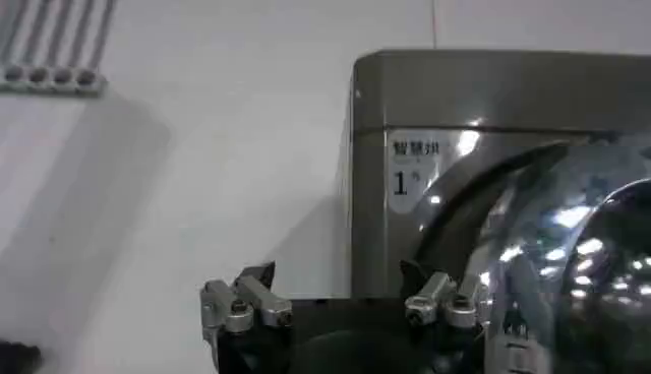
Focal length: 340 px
Range to the spot at (372,26)? Answer in feet. Tell me briefly.
Around 5.1 ft.

Range to the spot at (101,32)? Answer in feet. Tell me briefly.
Around 5.1 ft.

Range to the spot at (417,175)? Answer in feet. Tell me briefly.
Around 1.6 ft.

Range to the spot at (273,89)? Answer in feet. Tell me briefly.
Around 4.8 ft.

Range to the spot at (113,350)? Answer in feet. Tell me briefly.
Around 3.7 ft.

Range to the spot at (267,177)? Answer in feet. Tell me briefly.
Around 4.3 ft.

